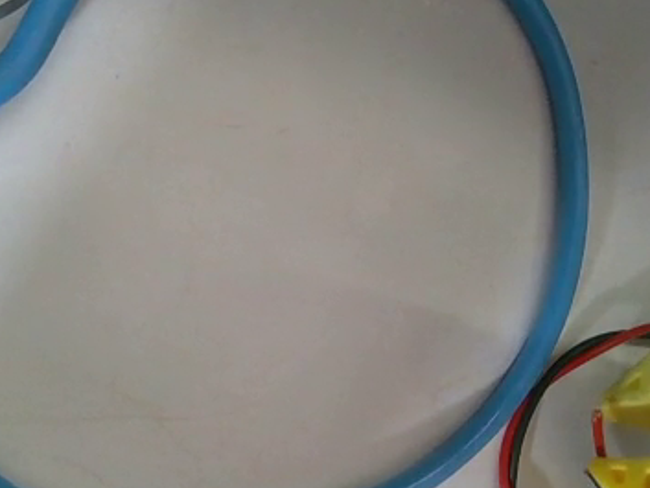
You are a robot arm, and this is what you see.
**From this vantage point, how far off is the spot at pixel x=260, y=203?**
200 millimeters.

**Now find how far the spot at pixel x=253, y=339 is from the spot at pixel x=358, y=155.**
60 millimeters.

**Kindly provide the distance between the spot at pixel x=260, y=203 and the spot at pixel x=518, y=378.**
99 millimeters.

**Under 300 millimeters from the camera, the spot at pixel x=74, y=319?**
Yes.

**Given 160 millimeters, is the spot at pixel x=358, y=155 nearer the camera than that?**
No.

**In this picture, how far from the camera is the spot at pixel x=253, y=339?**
201 millimeters.

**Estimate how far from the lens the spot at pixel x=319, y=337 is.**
208 millimeters.

